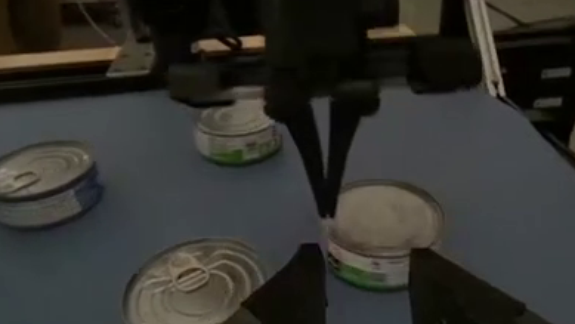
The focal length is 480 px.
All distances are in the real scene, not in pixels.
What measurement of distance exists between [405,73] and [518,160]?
205 mm

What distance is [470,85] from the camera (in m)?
0.27

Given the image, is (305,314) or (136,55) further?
(136,55)

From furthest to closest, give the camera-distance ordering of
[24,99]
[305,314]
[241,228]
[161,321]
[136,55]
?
[136,55]
[24,99]
[241,228]
[161,321]
[305,314]

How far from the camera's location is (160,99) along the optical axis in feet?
1.91

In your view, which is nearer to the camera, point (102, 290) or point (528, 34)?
point (102, 290)

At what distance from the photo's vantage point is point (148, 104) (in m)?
0.57

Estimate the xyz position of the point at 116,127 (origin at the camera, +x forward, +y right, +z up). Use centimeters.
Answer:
(52.2, -17.8, 3.5)

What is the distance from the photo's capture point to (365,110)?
28.6 centimetres

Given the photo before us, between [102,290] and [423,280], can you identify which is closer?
[423,280]

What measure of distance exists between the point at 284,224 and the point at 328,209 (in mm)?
78

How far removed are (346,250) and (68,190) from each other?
0.731ft

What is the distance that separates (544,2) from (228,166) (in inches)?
138.68

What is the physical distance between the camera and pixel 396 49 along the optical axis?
0.943 feet

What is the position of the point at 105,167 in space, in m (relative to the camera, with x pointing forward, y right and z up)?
(0.455, -0.166, -0.006)

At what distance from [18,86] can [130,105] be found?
144 millimetres

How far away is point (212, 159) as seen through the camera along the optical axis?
1.466 feet

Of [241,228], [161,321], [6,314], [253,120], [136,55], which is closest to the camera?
[161,321]

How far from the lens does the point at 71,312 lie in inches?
12.11

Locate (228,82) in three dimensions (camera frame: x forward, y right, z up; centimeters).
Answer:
(30.0, -3.5, 4.8)

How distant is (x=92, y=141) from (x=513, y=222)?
40.2 cm

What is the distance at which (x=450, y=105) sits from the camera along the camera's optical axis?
528 mm

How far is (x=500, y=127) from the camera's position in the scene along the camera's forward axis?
47.8cm
